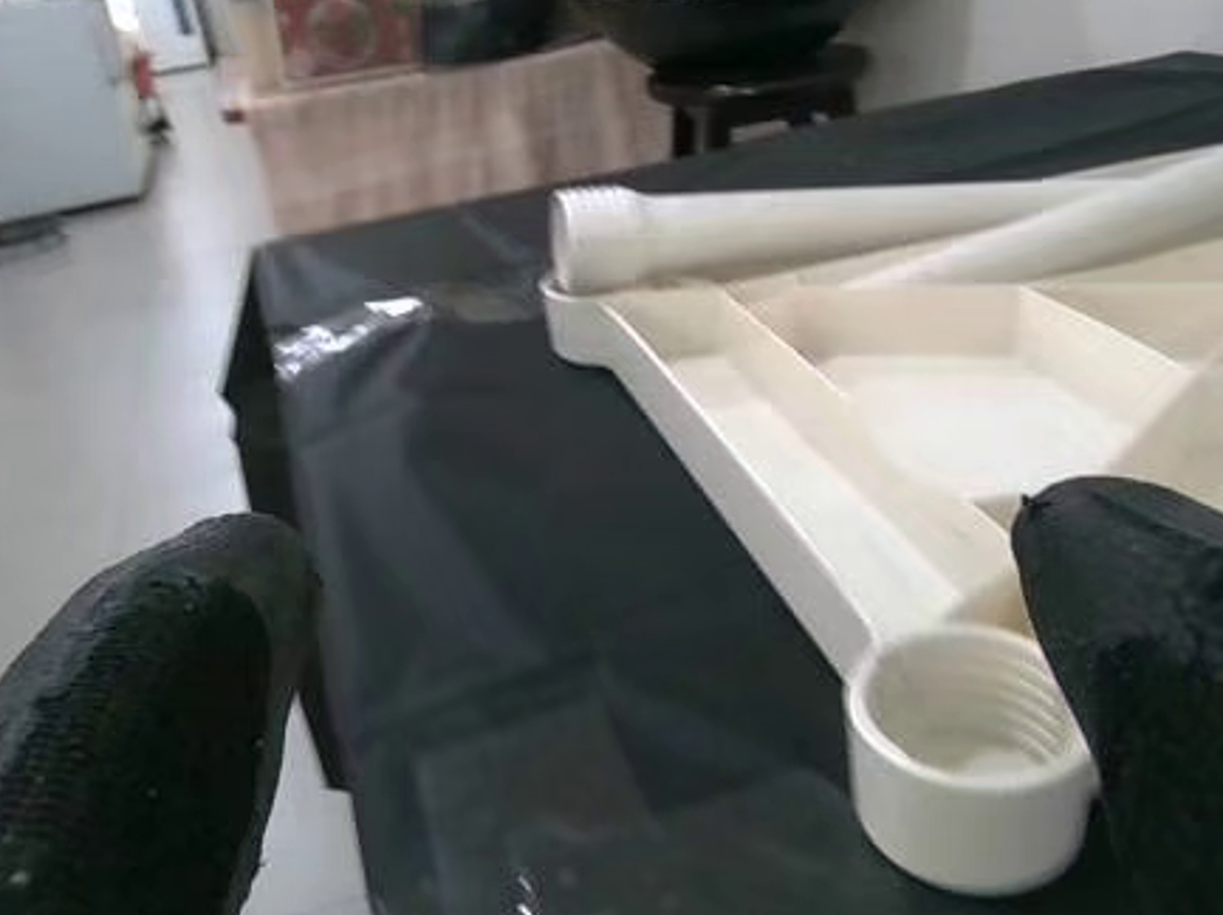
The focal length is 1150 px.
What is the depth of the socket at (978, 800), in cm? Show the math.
Real span ≈ 6.2 cm
Edges: (923, 631), (1010, 894)
Span in the image = √((1010 − 923)² + (894 − 631)²) = 277 px
Distance = focal length × real span ÷ span in the image = 1150 × 6.2 ÷ 277 = 25.7 cm
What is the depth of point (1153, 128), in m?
0.789
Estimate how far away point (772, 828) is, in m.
0.284
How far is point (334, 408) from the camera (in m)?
0.545
